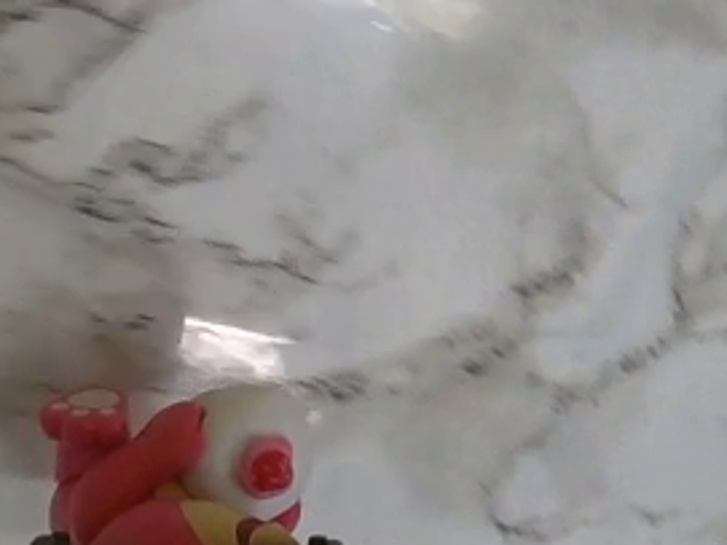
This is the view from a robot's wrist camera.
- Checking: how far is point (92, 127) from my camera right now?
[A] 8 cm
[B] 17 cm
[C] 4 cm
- B
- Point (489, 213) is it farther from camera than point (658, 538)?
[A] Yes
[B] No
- B
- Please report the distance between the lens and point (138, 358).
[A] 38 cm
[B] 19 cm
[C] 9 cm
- B
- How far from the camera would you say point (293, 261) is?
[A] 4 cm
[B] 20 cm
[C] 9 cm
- B
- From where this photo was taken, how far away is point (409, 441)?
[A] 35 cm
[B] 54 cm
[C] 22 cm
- C
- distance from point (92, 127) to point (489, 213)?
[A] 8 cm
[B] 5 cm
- A
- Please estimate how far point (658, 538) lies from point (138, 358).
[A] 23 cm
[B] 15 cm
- B
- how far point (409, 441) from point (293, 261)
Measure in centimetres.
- 5 cm
